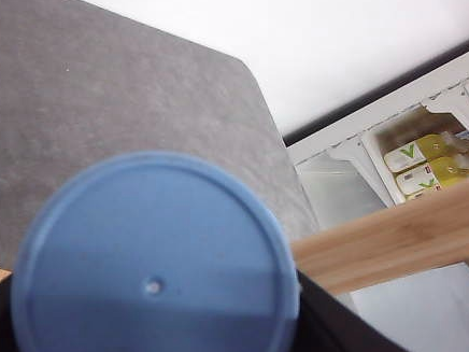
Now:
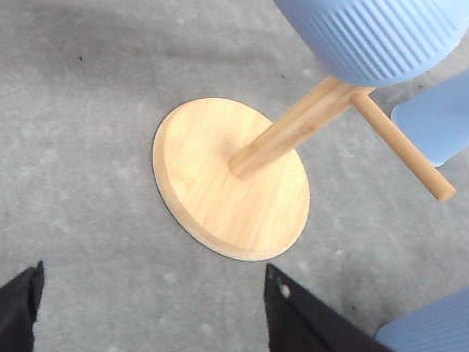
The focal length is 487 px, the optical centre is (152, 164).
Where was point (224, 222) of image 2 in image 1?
out of view
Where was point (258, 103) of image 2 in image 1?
hidden
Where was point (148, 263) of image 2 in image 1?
out of view
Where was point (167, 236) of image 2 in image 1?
out of view
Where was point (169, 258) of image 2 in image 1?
out of view
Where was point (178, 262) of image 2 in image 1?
out of view
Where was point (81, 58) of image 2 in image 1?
out of view
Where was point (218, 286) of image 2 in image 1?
out of view
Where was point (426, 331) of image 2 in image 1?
out of view
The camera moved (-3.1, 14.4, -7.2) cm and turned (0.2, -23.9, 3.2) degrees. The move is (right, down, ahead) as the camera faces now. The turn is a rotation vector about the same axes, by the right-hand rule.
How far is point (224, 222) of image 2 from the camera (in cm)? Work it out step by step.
Same point in image 1: out of view, so can't triangulate
Estimated depth ~ 39.2 cm
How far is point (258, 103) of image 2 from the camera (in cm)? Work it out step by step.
Same point in image 1: hidden, so can't triangulate
Estimated depth ~ 49.4 cm
